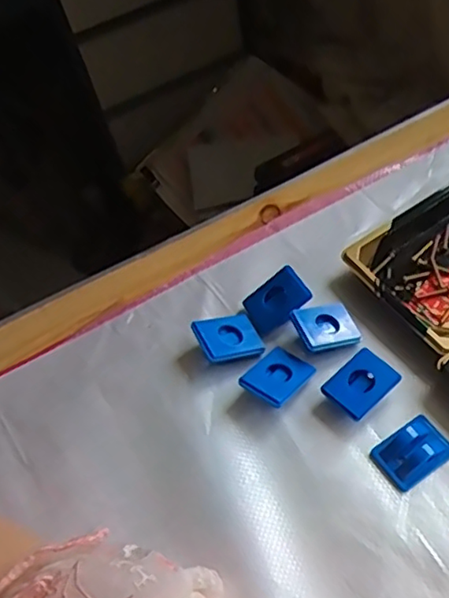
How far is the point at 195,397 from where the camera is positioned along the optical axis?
408 mm

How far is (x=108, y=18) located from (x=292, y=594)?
3.342 feet

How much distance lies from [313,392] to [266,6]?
3.270ft

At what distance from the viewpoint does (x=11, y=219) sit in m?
1.54

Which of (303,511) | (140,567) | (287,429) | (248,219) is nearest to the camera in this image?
(140,567)

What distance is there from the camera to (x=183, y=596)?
0.928 feet

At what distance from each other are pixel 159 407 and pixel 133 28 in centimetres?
90.0

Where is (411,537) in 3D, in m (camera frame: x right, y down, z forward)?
(0.109, 0.140, 0.334)

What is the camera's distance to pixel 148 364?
0.43 metres

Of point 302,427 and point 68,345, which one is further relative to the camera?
point 68,345

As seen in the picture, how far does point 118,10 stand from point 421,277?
2.808ft

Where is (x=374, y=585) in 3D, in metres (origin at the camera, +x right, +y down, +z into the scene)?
(0.085, 0.163, 0.322)

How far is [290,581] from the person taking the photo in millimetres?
330

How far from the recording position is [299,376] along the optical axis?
39.6 cm

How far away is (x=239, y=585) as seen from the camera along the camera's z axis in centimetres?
33.1

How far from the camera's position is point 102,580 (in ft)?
0.92

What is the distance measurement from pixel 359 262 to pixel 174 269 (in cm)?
14.3

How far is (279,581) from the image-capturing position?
33.1 centimetres

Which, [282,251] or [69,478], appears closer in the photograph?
[69,478]

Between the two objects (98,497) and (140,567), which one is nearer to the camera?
(140,567)

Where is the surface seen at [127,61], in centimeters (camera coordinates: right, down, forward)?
(-16.0, -40.1, 115.3)

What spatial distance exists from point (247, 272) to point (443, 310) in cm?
14.7

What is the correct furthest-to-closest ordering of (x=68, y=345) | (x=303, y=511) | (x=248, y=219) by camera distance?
1. (x=248, y=219)
2. (x=68, y=345)
3. (x=303, y=511)
